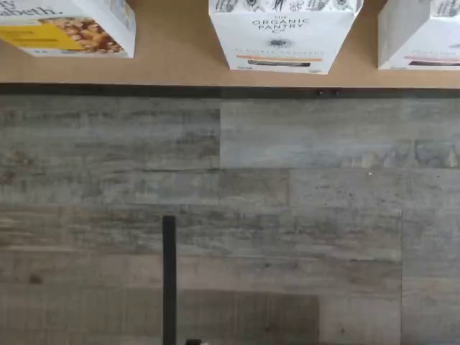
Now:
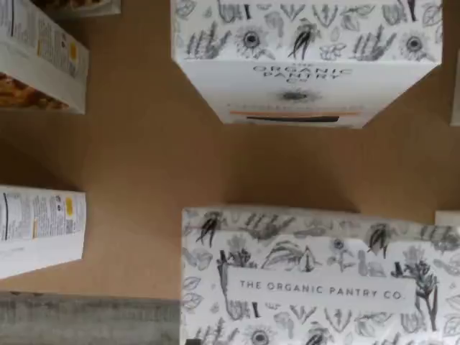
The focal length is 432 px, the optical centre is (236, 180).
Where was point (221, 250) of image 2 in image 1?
out of view
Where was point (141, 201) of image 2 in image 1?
[173, 17]
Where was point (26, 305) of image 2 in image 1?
[88, 115]
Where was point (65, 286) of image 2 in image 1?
[122, 78]
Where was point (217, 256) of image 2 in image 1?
out of view
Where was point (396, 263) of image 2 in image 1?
out of view
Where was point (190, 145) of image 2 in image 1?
out of view
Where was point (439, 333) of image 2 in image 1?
out of view
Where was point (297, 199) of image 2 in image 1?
hidden
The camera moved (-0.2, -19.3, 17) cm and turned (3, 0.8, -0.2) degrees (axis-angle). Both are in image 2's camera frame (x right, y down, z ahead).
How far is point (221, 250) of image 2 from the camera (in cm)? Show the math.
Match in image 1: out of view, so can't triangulate
Depth ≈ 18.7 cm
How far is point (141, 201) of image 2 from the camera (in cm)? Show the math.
Match in image 1: (173, 17)
Lens distortion: small
Corrected for the turn = (173, 17) rotated by (-3, -0.8, 0.2) degrees = (169, 42)
Parallax in y = 42 - 201 = -159 px
Pixels from centre = 42 - 180 = -138 px
Depth = (focal length * move down - pixels from centre * move ahead) / parallax = (432 * (-19.3) - (-138) * 17) / (-159) = (-8337.6 - (-2346)) / (-159) = -5991.6 / (-159) = 37.7 cm
